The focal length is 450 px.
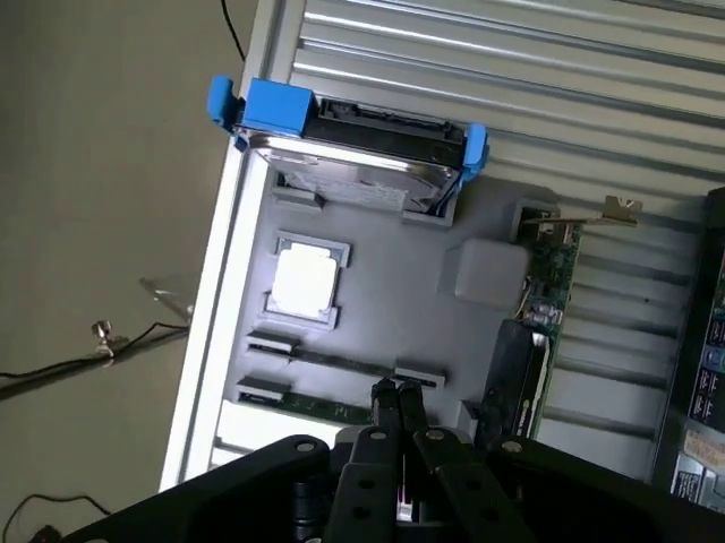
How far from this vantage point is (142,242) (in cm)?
121.4

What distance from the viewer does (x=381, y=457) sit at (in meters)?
0.098

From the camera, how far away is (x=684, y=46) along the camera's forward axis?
32.7 centimetres

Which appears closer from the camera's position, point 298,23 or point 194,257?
point 298,23

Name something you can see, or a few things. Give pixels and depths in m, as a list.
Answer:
- grey holder tray (398, 317): 0.332 m
- ram (304, 404): 0.323 m
- blue caddy (351, 158): 0.191 m

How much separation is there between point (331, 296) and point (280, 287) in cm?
3.8

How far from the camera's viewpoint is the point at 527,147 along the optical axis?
33.5 centimetres

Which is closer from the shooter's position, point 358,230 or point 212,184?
point 358,230

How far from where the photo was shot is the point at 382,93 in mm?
342

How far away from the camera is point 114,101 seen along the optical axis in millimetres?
1226

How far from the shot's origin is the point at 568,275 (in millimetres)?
253

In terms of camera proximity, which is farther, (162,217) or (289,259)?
(162,217)

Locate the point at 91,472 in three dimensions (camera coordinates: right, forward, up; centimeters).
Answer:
(-75.3, 122.7, -54.6)

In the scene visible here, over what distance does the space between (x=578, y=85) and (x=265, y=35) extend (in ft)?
0.792

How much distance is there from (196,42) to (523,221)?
123.4 cm

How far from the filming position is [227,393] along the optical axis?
0.345m

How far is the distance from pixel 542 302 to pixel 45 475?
1490 mm

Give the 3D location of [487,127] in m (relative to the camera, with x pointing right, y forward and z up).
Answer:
(0.096, 0.337, 0.113)
